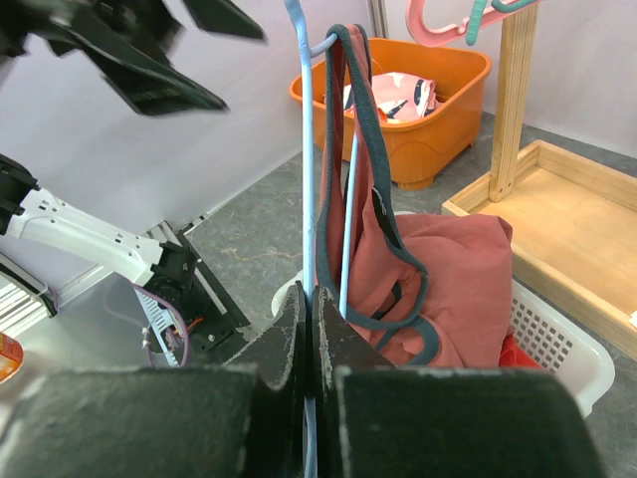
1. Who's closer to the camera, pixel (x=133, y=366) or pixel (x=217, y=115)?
pixel (x=133, y=366)
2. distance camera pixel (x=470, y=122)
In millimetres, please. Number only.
753
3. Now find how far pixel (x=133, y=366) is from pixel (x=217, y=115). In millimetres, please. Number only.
559
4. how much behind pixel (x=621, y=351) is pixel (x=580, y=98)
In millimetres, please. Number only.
230
